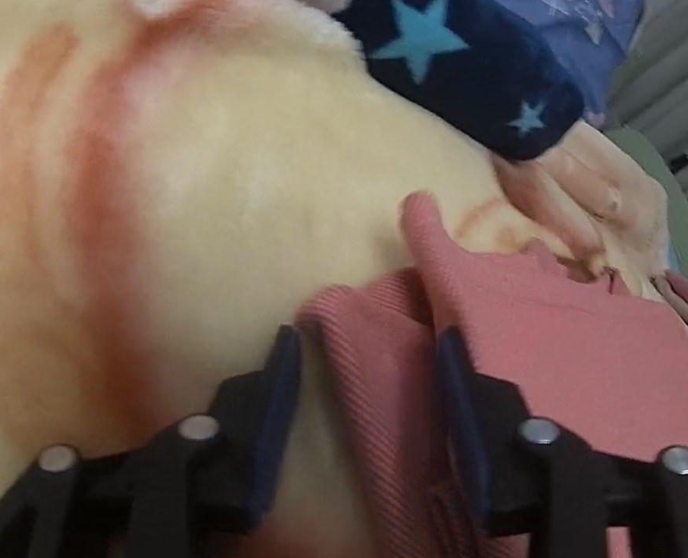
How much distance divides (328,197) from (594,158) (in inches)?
25.49

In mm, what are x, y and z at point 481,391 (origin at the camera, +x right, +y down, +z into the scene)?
(28, 24, 96)

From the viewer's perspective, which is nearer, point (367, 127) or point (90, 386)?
point (90, 386)

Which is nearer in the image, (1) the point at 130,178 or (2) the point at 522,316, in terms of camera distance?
(1) the point at 130,178

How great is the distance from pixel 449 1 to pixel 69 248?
24.4 centimetres

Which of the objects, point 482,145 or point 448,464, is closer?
point 448,464

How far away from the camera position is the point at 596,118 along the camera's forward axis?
3.602 ft

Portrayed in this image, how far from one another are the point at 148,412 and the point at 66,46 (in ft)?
0.337

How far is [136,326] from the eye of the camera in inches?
3.82

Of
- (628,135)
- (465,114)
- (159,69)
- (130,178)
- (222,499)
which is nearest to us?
(222,499)

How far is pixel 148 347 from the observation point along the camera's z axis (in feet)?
0.318

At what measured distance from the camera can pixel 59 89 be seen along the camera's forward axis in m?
0.104

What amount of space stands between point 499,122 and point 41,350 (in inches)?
11.32

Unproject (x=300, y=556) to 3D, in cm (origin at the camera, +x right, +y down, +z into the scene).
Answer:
(-1.0, 6.3, 9.5)

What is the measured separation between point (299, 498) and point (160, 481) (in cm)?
4.3

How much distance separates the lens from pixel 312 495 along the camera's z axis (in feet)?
0.346

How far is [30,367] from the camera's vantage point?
7.7 centimetres

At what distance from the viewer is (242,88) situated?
0.157 meters

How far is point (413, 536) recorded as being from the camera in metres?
0.104

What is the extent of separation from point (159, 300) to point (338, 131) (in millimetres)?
111

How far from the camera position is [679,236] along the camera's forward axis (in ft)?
3.187

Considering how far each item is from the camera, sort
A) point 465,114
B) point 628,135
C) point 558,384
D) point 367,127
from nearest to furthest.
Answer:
point 558,384 → point 367,127 → point 465,114 → point 628,135

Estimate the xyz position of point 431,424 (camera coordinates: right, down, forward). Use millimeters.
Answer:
(23, 39, 121)
